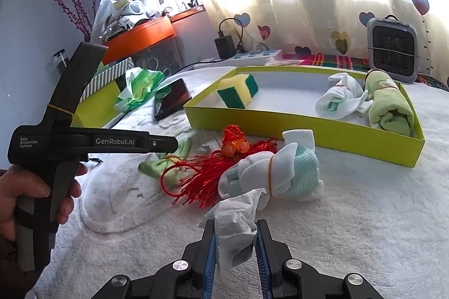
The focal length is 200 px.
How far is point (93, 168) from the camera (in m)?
0.28
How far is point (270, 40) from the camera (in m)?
0.50
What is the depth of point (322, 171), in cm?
17.0
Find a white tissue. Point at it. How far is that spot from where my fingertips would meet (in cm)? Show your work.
Where the fingertips would meet: at (235, 230), depth ≈ 12.9 cm
White tissue: at (234, 214), depth ≈ 10.7 cm
Forward = object depth − fingertip depth = 10.7 − 12.9 = -2.2 cm
Right of the fingertips ≈ -0.1 cm
Down from the fingertips ≈ -1.5 cm
Total distance = √(forward² + right² + down²) = √((-2.2)² + (-0.1)² + (-1.5)²) = 2.7 cm
